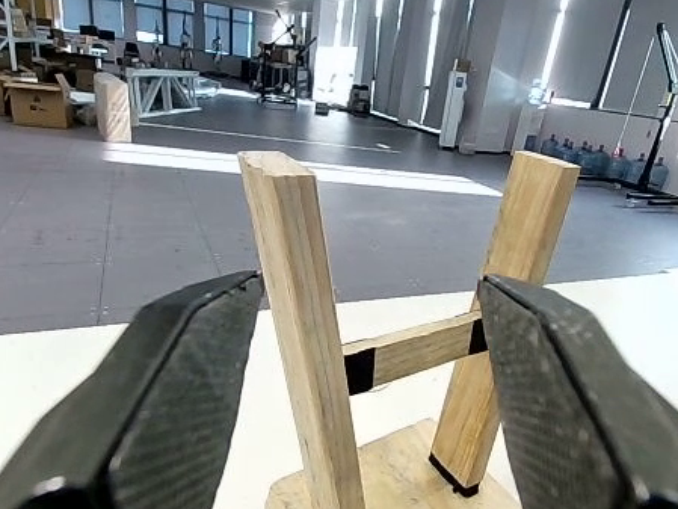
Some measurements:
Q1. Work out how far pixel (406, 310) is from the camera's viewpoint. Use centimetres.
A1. 56.1

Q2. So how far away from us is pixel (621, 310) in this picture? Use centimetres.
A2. 61.7

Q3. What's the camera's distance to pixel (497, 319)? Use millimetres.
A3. 86

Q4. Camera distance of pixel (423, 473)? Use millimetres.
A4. 307

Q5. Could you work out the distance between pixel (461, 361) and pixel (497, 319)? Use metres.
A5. 0.218

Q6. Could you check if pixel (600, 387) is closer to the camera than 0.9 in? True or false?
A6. false

